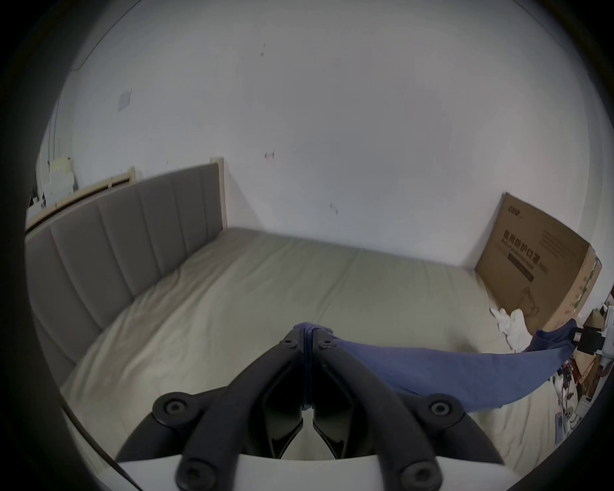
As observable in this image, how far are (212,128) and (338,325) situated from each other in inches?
41.89

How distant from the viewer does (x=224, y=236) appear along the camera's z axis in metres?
0.897

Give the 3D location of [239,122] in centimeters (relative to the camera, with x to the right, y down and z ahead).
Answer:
(-33.1, -60.5, 75.9)

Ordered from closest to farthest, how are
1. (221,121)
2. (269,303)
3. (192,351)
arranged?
1. (192,351)
2. (269,303)
3. (221,121)

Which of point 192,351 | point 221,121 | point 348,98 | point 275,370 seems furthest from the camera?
point 221,121

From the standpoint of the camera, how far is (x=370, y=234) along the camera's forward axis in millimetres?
894

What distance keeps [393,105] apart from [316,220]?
656 millimetres

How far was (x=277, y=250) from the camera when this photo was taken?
32.17 inches

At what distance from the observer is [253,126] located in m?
0.762

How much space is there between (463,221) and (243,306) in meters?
1.062

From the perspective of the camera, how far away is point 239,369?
33.9 centimetres

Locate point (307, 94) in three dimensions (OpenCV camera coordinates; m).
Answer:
(0.002, -0.664, 0.654)

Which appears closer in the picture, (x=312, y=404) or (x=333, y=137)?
(x=312, y=404)

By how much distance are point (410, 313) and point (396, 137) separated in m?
0.703

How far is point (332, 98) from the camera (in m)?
0.645

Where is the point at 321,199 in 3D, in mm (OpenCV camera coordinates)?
(66, -219, 869)

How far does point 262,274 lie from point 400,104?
902 millimetres

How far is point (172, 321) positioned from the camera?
0.412 m

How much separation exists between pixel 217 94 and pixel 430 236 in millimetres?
1317

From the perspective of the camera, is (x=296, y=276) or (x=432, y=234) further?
(x=432, y=234)

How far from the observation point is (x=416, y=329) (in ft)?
1.557

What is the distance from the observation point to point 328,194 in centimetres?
85.1
